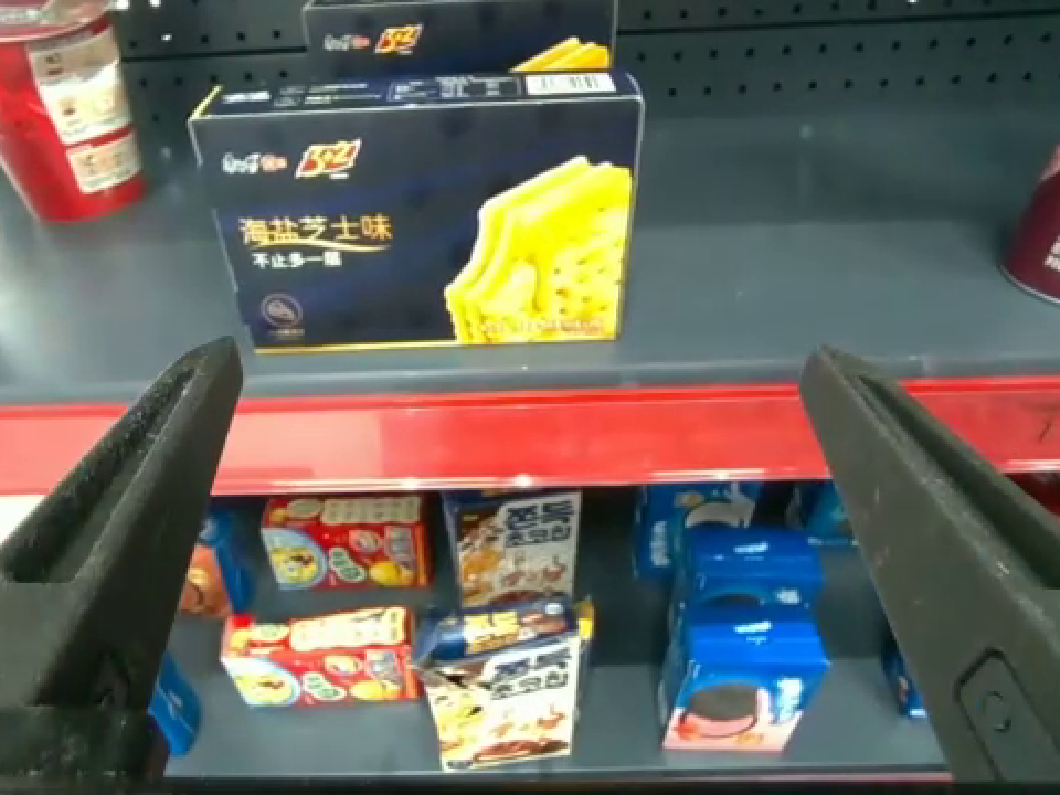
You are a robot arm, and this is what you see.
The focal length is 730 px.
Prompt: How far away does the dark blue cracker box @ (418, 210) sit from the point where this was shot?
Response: Approx. 10.7 in

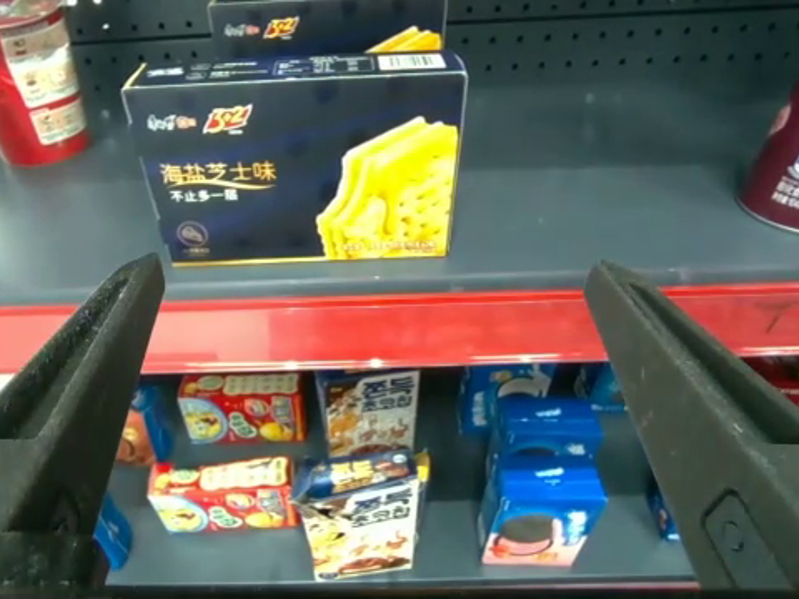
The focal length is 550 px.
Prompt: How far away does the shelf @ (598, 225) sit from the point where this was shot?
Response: Approx. 13.0 in

